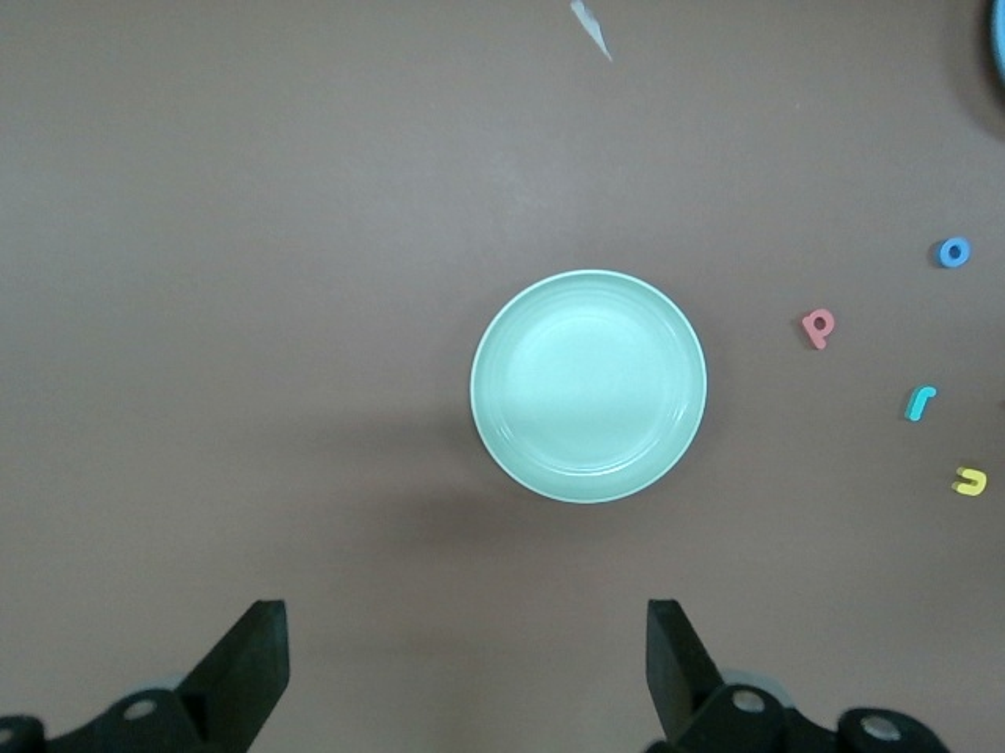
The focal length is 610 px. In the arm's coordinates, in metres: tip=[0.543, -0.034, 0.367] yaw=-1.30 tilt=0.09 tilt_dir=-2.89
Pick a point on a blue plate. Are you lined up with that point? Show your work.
Blue plate: pixel (588, 372)
Spot straight below the gripper: (495, 382)
Error right in the picture ~ 0.079 m
Error up in the picture ~ 0.005 m
Picture right, in the arm's axes = (cos(yaw), sin(yaw)) = (cos(-1.30), sin(-1.30)) = (0.267, -0.964)
Picture up, in the arm's axes = (-sin(yaw), cos(yaw)) = (0.964, 0.267)
Move = error right * picture right + error up * picture up = 0.079 * (0.267, -0.964) + 0.005 * (0.964, 0.267) = (0.026, -0.075) m
Target = tip + move = (0.543, -0.034) + (0.026, -0.075) = (0.569, -0.109) m
Length of the move = sqrt(0.026**2 + (-0.075)**2) = 0.079 m
Lined up (within 0.02 m)? 0.079 >= 0.02, so no
